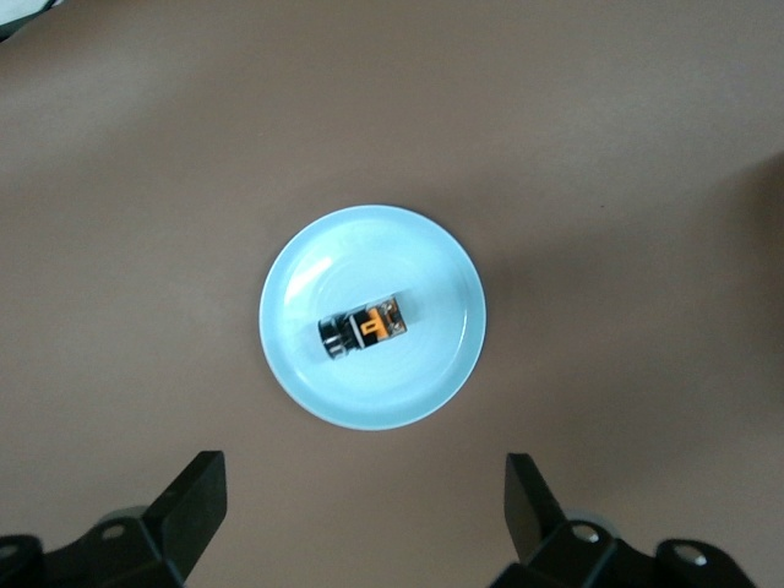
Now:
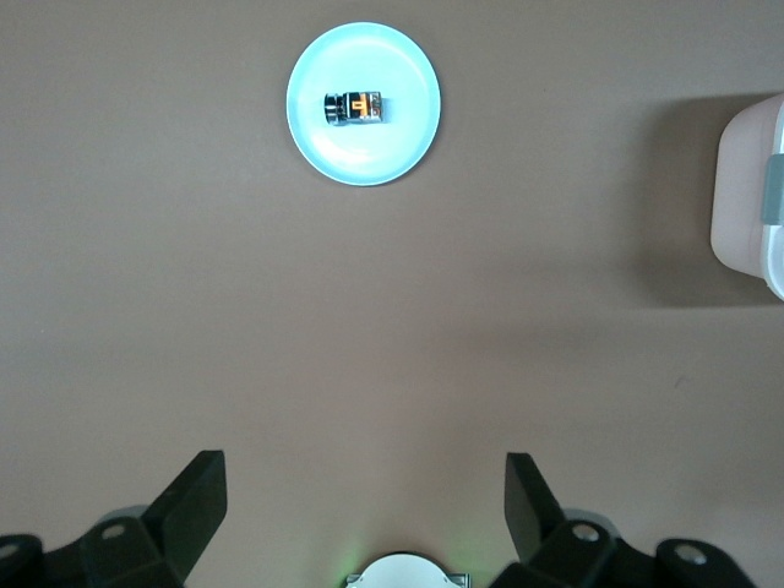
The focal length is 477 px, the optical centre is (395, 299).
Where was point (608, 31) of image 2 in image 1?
[654, 106]
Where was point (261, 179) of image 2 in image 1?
[263, 457]
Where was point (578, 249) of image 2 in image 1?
[717, 385]
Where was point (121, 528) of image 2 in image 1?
on the gripper
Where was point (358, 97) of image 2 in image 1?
[367, 316]
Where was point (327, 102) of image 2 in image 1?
[324, 332]
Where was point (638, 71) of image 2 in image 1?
[711, 141]
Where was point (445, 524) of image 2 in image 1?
out of view
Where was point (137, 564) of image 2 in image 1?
on the gripper
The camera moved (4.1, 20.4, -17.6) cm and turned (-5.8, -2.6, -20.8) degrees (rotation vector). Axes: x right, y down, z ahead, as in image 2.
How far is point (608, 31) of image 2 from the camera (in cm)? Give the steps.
Match in image 1: (654, 106)
Lens distortion: small
Without the rotation = (654, 106) rotated by (5.8, 2.6, 20.8) degrees = (758, 160)
Disparity in x = 758 - 608 = 150 px
Pixels from centre = 758 - 395 = 363 px
Depth = (focal length · move right - pixels from centre · move ahead) / disparity = (477 · 4.1 - 363 · (-17.6)) / 150 = (1955.7 - (-6388.8)) / 150 = 8344.5 / 150 = 55.6 cm
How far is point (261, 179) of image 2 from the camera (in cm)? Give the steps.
Match in image 1: (263, 457)
Lens distortion: small
Without the rotation = (263, 457) rotated by (5.8, 2.6, 20.8) degrees = (251, 354)
Disparity in y = 354 - 179 = 175 px
Pixels from centre = 354 - 299 = 55 px
Depth = (focal length · move down - pixels from centre · move ahead) / disparity = (477 · 20.4 - 55 · (-17.6)) / 175 = (9730.8 - (-968)) / 175 = 10698.8 / 175 = 61.1 cm
